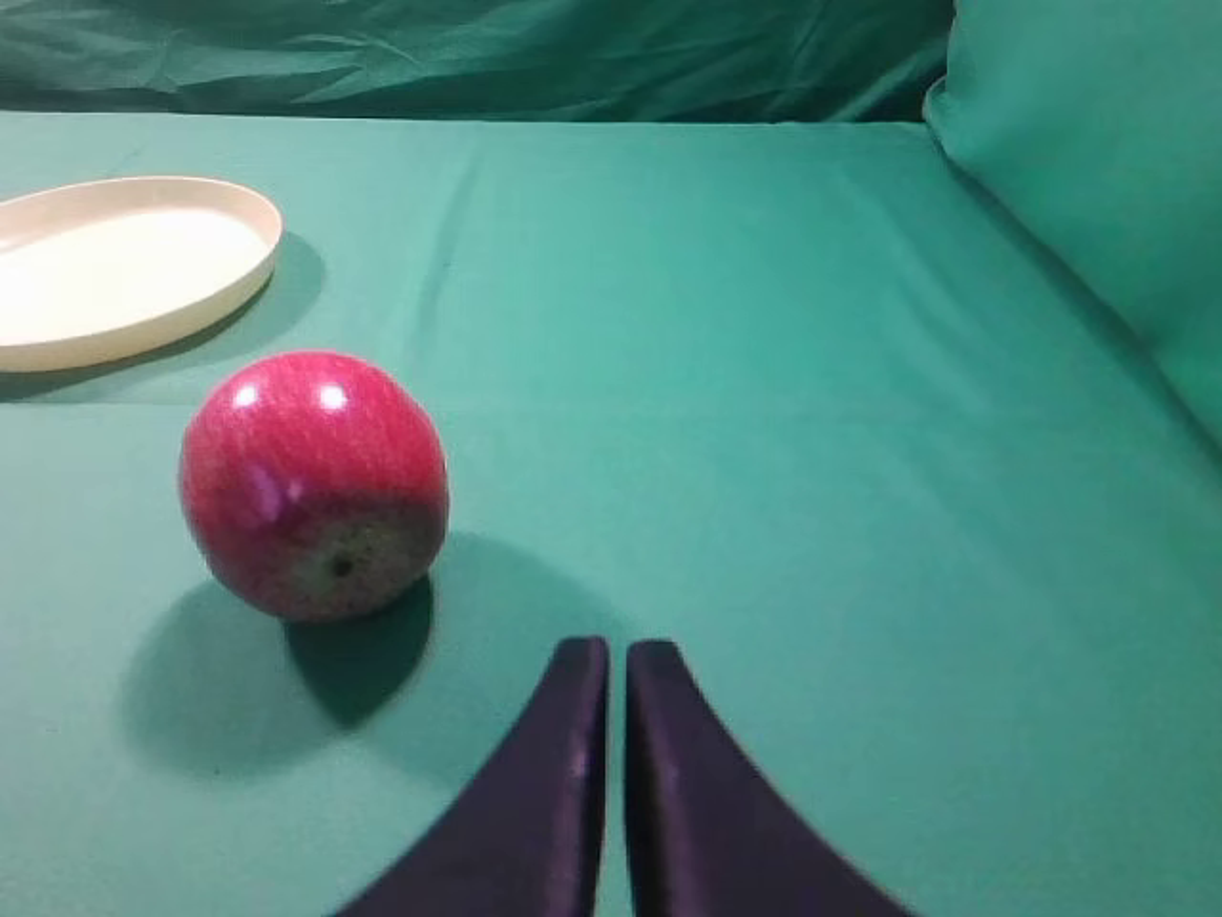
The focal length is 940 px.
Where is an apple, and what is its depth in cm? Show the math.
Location: (312, 486)
Edge pixels: (314, 352), (314, 621)
Size in the image = 621 - 352 = 269 px
Physical size ≈ 8.1 cm
Distance from the camera = focal length × physical size / size in the image = 940 × 8.1 / 269 = 28.3 cm
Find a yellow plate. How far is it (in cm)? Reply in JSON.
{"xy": [115, 270], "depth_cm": 49.9}
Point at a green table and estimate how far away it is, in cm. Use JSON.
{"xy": [764, 423], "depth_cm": 39.1}
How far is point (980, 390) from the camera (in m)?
0.41
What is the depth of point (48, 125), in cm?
67.8
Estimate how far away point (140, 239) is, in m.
0.53
